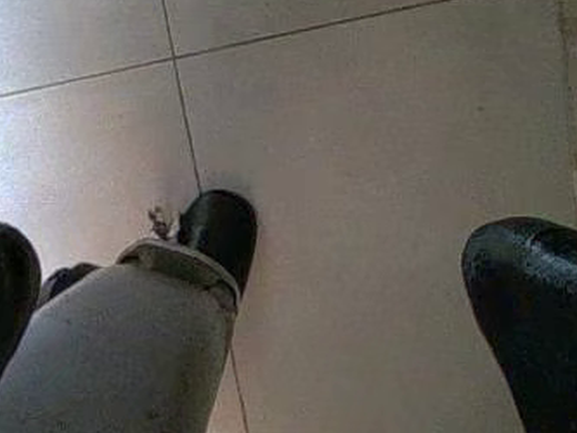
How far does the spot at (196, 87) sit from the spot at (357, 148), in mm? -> Roughly 149 mm in a straight line.
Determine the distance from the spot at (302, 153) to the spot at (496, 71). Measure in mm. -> Roughly 178 mm.
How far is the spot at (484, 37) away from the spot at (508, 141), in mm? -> roughly 91 mm
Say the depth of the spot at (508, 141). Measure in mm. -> Estimated at 623 mm.
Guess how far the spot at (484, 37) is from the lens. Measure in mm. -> It's 613 mm away.
